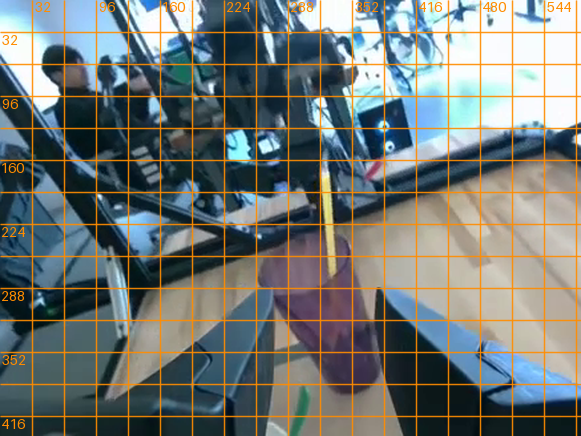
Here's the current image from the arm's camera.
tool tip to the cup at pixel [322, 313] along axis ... 23 cm
